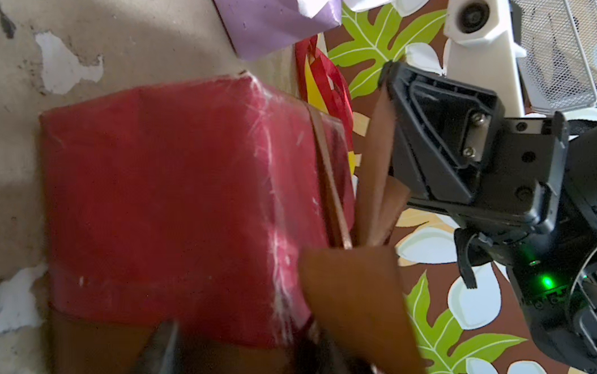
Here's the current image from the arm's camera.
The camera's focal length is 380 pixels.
Now determine: the surface at (555, 335) or the brown satin ribbon at (354, 304), which is farther from the camera?
Answer:
surface at (555, 335)
How much more remote from the camera is the surface at (465, 322) than the surface at (374, 296)? [cm]
Answer:
65.1
What depth would a depth sensor at the camera report for the surface at (502, 214)? [cm]
Answer:
21.7
